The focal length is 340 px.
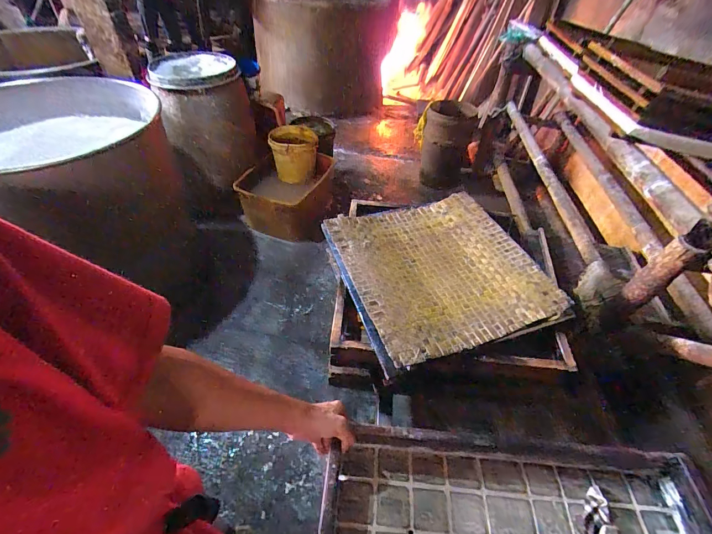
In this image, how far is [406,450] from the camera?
0.57m

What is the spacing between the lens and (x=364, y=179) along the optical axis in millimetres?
2437

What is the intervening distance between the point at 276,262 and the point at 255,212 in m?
0.37

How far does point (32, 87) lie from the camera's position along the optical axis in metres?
1.38

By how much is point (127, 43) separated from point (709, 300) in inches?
93.17

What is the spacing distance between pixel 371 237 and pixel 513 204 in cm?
188.6

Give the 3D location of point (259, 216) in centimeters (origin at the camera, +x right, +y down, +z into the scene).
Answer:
(-55.9, -29.0, 199.3)

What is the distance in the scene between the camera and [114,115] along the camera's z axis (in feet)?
4.69

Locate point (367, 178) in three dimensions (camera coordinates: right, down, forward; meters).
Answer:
(0.084, -0.627, 2.428)

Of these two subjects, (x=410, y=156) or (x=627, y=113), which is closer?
(x=627, y=113)

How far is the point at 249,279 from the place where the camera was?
5.606ft

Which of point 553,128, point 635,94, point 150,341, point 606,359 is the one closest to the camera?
point 150,341

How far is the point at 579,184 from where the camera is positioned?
6.761ft

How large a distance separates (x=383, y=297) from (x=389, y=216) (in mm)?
334

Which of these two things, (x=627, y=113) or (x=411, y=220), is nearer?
(x=411, y=220)

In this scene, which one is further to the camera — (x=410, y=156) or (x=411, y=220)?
(x=410, y=156)

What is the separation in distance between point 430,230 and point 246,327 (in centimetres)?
94.9

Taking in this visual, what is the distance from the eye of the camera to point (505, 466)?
56.9cm

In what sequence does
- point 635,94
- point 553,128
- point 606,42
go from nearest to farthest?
1. point 635,94
2. point 606,42
3. point 553,128

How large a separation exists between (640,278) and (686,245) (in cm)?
13.1

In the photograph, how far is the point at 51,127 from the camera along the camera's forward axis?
1.43 metres

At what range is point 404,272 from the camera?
908 millimetres

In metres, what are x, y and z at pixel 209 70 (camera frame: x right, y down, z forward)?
(-0.764, -1.026, 1.796)
